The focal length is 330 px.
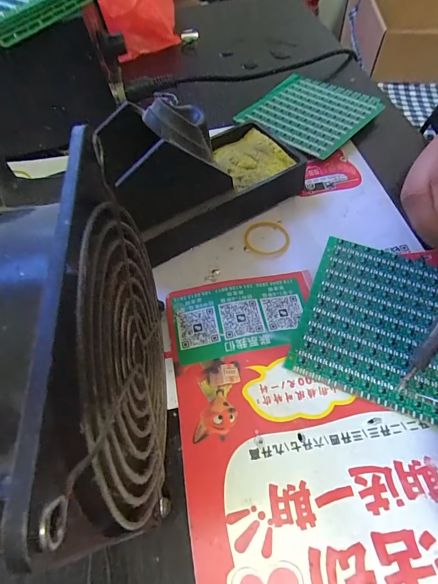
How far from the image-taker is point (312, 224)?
0.804 ft

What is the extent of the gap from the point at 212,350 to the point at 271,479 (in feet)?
0.237

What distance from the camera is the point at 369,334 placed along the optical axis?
0.187 meters

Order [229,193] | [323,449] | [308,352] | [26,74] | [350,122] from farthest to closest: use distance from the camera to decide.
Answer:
1. [350,122]
2. [26,74]
3. [229,193]
4. [308,352]
5. [323,449]

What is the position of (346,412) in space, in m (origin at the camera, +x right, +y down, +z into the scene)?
(0.066, 0.063, 0.168)

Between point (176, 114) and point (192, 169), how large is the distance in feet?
0.095

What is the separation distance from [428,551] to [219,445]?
9.6 cm

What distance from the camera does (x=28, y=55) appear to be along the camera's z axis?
0.244m

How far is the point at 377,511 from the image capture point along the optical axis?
0.143 metres

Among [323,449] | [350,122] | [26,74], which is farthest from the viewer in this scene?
[350,122]

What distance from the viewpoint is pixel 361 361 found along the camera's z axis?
17.9cm

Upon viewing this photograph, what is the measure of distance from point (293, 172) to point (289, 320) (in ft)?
0.371

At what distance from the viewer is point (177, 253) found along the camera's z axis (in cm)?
23.3

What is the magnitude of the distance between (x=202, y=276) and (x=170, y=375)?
0.070 m

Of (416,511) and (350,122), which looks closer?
(416,511)

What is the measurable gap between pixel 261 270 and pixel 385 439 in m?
0.119

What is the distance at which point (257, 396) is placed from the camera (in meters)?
0.172

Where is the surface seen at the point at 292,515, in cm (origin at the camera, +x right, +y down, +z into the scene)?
(3.2, 9.9, 14.1)

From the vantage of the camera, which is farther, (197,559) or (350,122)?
(350,122)

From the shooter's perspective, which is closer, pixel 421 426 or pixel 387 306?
pixel 421 426

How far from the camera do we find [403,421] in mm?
164

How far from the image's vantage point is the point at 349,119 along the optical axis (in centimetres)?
29.8

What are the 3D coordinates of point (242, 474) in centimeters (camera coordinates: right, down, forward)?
(1.1, 8.6, 15.0)
